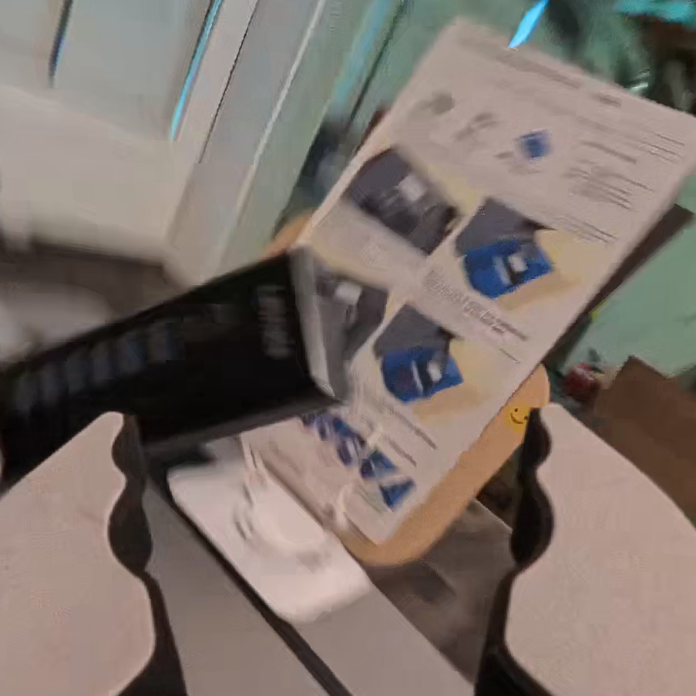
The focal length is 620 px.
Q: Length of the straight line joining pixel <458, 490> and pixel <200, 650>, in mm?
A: 264mm
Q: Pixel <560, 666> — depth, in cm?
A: 6.7cm
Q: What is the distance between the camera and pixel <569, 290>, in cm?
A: 53.3cm
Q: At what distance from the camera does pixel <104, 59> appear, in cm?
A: 323.7cm
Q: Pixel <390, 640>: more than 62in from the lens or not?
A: No
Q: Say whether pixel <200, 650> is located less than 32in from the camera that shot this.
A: Yes
